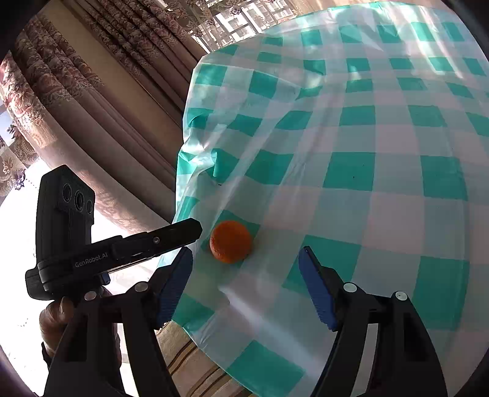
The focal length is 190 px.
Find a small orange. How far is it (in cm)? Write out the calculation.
Location: (231, 240)
Opposite edges: (218, 224), (241, 259)
Size in the image = √((241 - 218)² + (259 - 224)²) = 42 px
Physical size ≈ 4.3 cm
Depth = focal length × physical size / size in the image = 190 × 4.3 / 42 = 19.5 cm
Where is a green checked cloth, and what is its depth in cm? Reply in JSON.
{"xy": [336, 131], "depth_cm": 23.0}
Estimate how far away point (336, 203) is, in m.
0.175
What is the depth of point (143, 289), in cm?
6.9
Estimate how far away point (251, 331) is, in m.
0.140
